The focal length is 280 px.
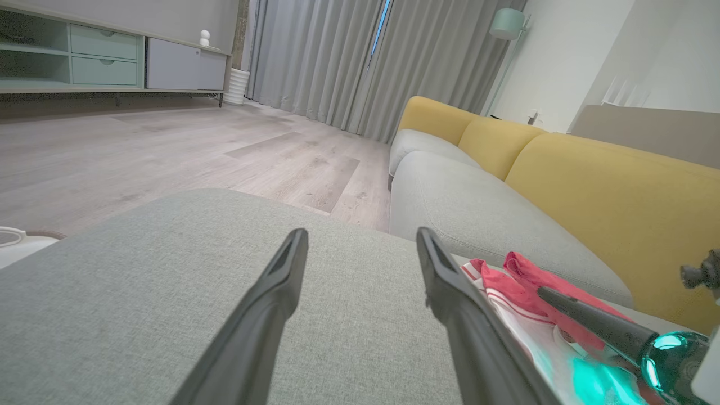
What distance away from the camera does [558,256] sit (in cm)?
63.9

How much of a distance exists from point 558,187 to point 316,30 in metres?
3.266

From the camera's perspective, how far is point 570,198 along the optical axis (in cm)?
102.3

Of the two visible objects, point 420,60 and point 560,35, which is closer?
point 560,35

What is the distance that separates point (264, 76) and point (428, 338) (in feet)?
12.899

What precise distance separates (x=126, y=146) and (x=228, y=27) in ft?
7.107

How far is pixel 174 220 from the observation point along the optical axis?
315 millimetres

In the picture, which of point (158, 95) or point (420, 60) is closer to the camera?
point (158, 95)

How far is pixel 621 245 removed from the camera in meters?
0.751

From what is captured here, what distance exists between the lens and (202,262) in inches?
10.23

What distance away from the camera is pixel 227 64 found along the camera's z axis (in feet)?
8.124

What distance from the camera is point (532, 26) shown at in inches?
103.09

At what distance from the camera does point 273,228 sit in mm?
352

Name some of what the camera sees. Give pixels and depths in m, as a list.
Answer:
- yellow-backed sofa (590, 186): 0.947 m

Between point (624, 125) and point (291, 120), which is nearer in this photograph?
point (624, 125)

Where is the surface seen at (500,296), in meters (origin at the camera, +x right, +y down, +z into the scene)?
(0.146, 0.085, 0.282)

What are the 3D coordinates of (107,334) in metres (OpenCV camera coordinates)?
(-0.168, 0.080, 0.175)

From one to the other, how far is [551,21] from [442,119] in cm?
118.9
